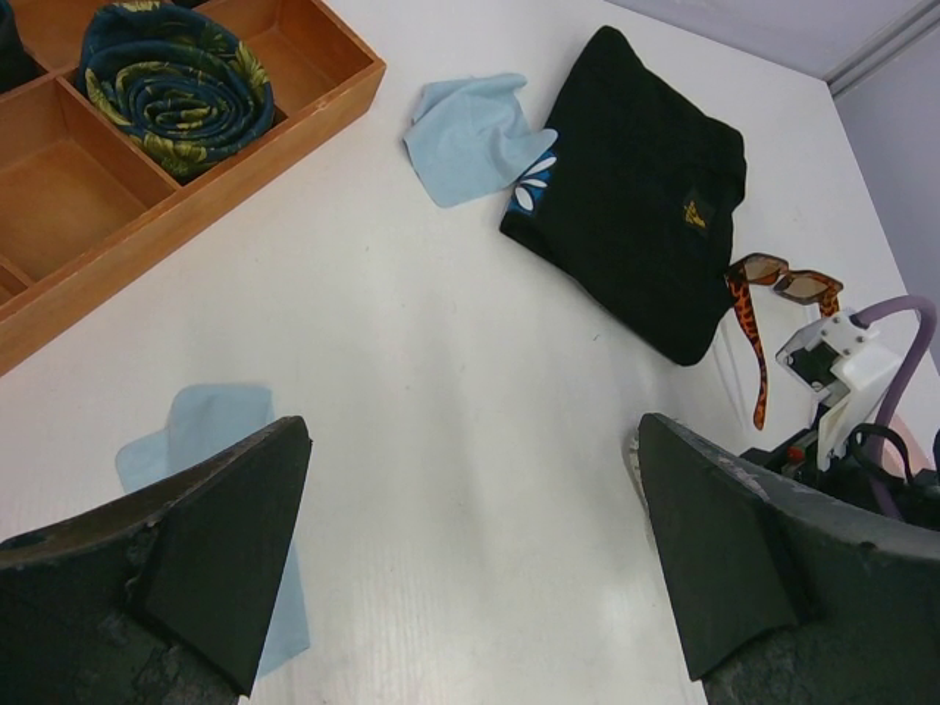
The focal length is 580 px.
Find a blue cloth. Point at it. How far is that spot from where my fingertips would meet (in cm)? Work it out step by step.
Where the fingertips would meet: at (469, 425), depth ≈ 14.9 cm
Blue cloth: at (472, 143), depth ≈ 45.7 cm
Forward = object depth − fingertip depth = 45.7 − 14.9 = 30.8 cm
Right of the fingertips ≈ -0.3 cm
Down from the fingertips ≈ -18.5 cm
Total distance = √(forward² + right² + down²) = √(30.8² + (-0.3)² + (-18.5)²) = 35.9 cm
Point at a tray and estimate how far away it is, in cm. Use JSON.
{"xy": [93, 213], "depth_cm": 31.6}
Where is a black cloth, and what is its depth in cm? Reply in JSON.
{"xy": [638, 199], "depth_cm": 49.8}
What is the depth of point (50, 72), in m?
0.286
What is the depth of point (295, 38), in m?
0.406
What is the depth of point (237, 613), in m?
0.103
